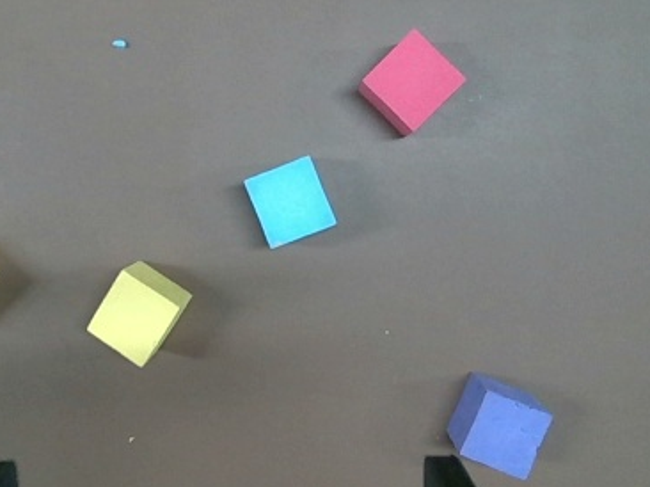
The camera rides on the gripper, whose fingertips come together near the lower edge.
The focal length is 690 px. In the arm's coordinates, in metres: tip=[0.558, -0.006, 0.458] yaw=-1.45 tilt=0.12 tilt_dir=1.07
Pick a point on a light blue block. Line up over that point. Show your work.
Light blue block: pixel (286, 194)
Going straight down, the gripper lands at: (302, 258)
Error right in the picture ~ -0.009 m
Error up in the picture ~ 0.059 m
Picture right, in the arm's axes = (cos(yaw), sin(yaw)) = (cos(-1.45), sin(-1.45)) = (0.121, -0.993)
Picture up, in the arm's axes = (-sin(yaw), cos(yaw)) = (0.993, 0.121)
Move = error right * picture right + error up * picture up = -0.009 * (0.121, -0.993) + 0.059 * (0.993, 0.121) = (0.057, 0.016) m
Target = tip + move = (0.558, -0.006) + (0.057, 0.016) = (0.615, 0.010) m
Length of the move = sqrt(0.057**2 + 0.016**2) = 0.059 m
Lined up before the move (within 0.02 m)? 0.059 >= 0.02, so no
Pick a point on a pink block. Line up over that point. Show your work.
Pink block: pixel (412, 80)
Going straight down, the gripper lands at: (302, 258)
Error right in the picture ~ 0.093 m
Error up in the picture ~ 0.149 m
Picture right, in the arm's axes = (cos(yaw), sin(yaw)) = (cos(-1.45), sin(-1.45)) = (0.121, -0.993)
Picture up, in the arm's axes = (-sin(yaw), cos(yaw)) = (0.993, 0.121)
Move = error right * picture right + error up * picture up = 0.093 * (0.121, -0.993) + 0.149 * (0.993, 0.121) = (0.159, -0.074) m
Target = tip + move = (0.558, -0.006) + (0.159, -0.074) = (0.717, -0.080) m
Length of the move = sqrt(0.159**2 + (-0.074)**2) = 0.175 m
Lined up before the move (within 0.02 m)? 0.175 >= 0.02, so no
